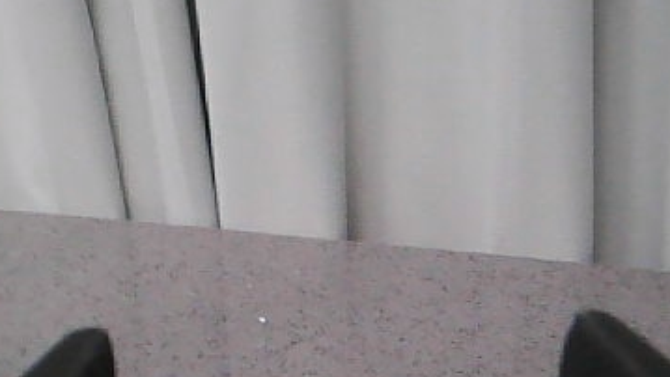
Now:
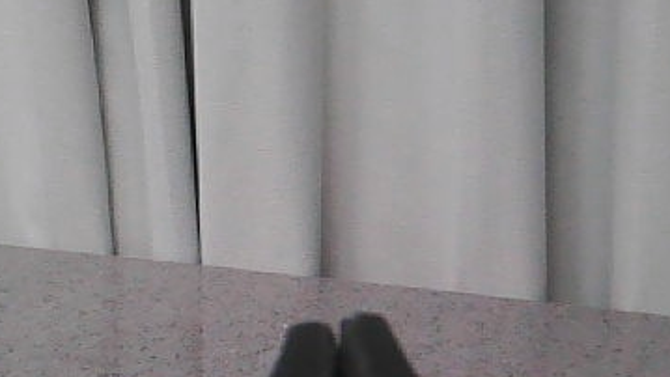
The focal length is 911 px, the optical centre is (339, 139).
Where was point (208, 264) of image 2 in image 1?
[227, 228]
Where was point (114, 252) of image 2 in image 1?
[127, 217]
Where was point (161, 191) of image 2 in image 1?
[172, 154]
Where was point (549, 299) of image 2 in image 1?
[596, 260]
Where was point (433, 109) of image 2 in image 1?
[467, 61]
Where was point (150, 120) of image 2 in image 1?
[154, 79]
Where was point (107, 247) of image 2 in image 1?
[119, 211]
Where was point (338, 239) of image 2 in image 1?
[365, 199]
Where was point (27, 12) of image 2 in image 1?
out of view
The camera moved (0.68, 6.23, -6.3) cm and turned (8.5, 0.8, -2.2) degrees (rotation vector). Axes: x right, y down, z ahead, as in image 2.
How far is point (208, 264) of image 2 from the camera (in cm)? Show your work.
In image 1: (227, 228)
Lens distortion: small
Without the rotation = (227, 228) rotated by (-8.5, -0.8, 2.2) degrees = (205, 363)
Disparity in y = 363 - 264 = 99 px
Pixels from centre = 363 - 139 = 224 px
Depth = (focal length · move down - pixels from centre · move ahead) / disparity = (911 · 6.23 - 224 · (-6.3)) / 99 = (5675.53 - (-1411.2)) / 99 = 7086.73 / 99 = 71.6 cm
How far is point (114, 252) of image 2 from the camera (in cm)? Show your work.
In image 1: (127, 217)
Lens distortion: small
Without the rotation = (127, 217) rotated by (-8.5, -0.8, 2.2) degrees = (103, 348)
Disparity in y = 348 - 252 = 96 px
Pixels from centre = 348 - 139 = 209 px
Depth = (focal length · move down - pixels from centre · move ahead) / disparity = (911 · 6.23 - 209 · (-6.3)) / 96 = (5675.53 - (-1316.7)) / 96 = 6992.23 / 96 = 72.8 cm
